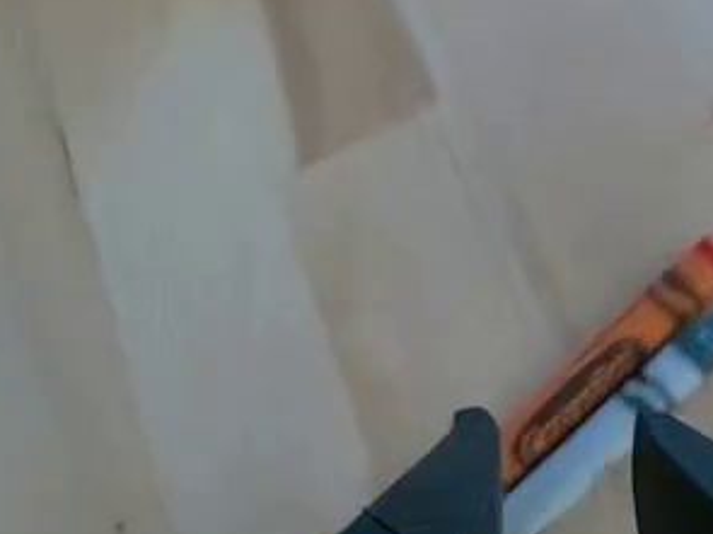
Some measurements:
Compared with the spot at (x=218, y=346), is the spot at (x=622, y=486) farther from the camera? no
Find the distance between the spot at (x=44, y=117) and the camera. In cm, please. roughly 19.9cm
What is the distance between the camera and the spot at (x=257, y=341) in cm? roughly 16.2cm
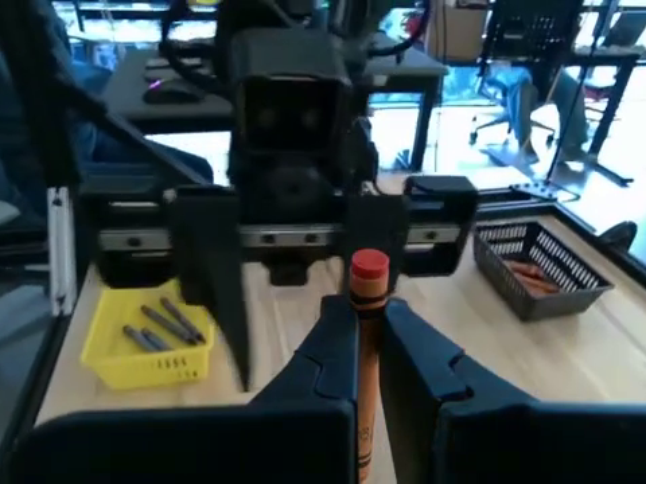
Compared with the spot at (x=296, y=326), is the spot at (x=346, y=104) farther from the camera? no
Find the distance between the spot at (x=485, y=157) and the camera. In cm, please. roughly 303.0cm
What is the distance between the camera and the spot at (x=28, y=67) in cm? roughly 45.4cm
